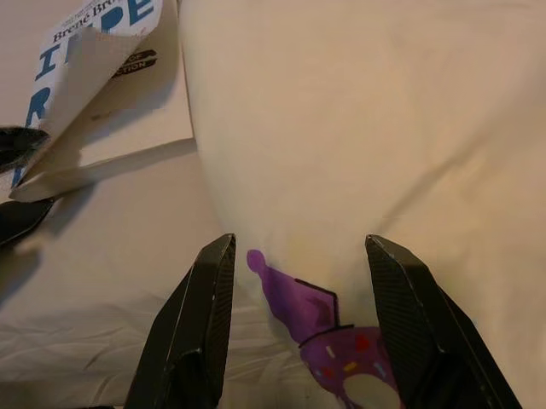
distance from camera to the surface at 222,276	9.0 cm.
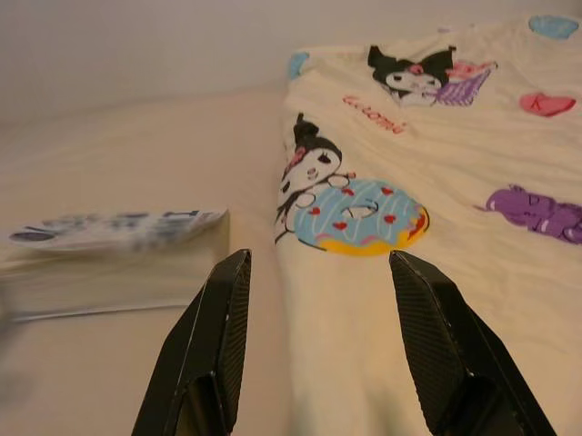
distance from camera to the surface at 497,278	30.2 cm.
